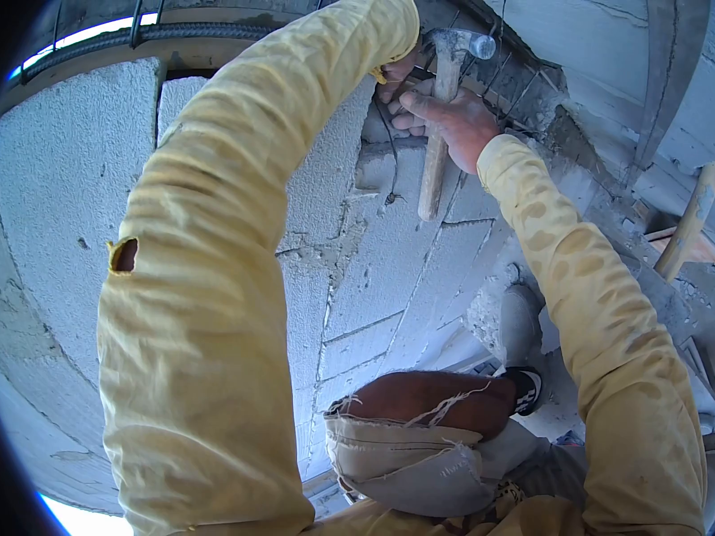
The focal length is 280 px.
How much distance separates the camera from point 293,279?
33.8 cm

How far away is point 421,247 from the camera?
0.46 metres

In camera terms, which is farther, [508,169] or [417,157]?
[417,157]

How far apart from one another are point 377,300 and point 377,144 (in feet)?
0.90

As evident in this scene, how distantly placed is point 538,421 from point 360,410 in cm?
55.6

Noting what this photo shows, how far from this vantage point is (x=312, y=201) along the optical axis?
281mm

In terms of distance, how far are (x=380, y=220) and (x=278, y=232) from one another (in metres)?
0.21

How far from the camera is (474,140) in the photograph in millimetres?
229

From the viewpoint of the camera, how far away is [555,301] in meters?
0.19

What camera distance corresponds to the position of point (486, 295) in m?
0.56

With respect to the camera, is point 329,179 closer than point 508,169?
No

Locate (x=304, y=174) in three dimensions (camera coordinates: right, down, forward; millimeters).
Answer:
(-54, -90, 254)

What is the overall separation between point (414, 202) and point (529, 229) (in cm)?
18.7

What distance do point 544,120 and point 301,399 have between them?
33.11 inches

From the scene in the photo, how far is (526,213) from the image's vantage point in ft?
0.69

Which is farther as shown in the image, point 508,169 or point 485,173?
point 485,173

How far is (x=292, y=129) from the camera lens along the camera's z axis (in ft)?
0.47

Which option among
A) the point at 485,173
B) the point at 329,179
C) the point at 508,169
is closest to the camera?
the point at 508,169

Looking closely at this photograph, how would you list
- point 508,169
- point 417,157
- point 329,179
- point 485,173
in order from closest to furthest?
1. point 508,169
2. point 485,173
3. point 329,179
4. point 417,157

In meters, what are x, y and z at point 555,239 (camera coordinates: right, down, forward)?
(0.164, -0.023, 0.185)

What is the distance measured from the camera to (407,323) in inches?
25.08

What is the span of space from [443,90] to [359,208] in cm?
16.9

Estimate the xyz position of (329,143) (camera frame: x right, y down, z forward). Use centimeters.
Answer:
(-2.9, -11.9, 24.6)
